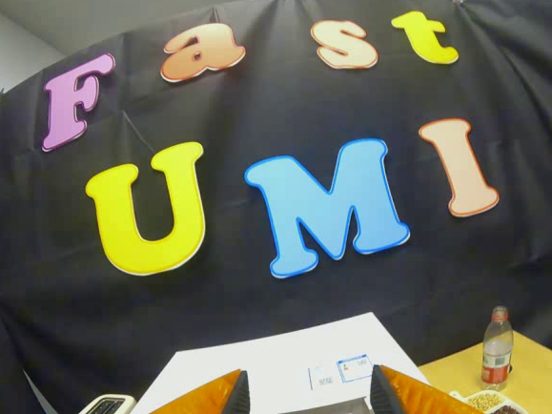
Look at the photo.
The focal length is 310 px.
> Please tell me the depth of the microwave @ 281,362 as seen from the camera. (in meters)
Roughly 0.414 meters from the viewpoint.
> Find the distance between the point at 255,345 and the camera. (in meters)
Depth: 0.504 meters.
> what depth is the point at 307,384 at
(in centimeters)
33.1 centimeters from the camera.
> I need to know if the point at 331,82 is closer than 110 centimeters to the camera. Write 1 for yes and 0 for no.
1
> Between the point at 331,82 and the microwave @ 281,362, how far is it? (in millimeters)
Around 709 millimeters.
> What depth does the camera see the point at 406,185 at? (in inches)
Somewhere near 26.9 inches.
